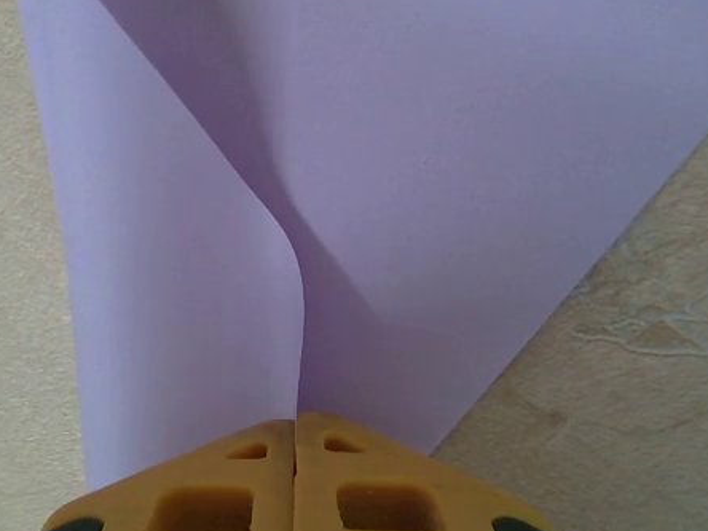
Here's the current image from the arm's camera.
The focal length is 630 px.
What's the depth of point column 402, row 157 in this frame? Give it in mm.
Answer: 88 mm.
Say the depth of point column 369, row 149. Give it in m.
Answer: 0.089 m.
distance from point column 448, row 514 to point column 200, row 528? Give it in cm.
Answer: 2.9 cm.
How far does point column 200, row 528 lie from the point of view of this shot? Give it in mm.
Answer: 75 mm.
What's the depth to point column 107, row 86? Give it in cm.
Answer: 9.3 cm.
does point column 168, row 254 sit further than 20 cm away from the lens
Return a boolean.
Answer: False
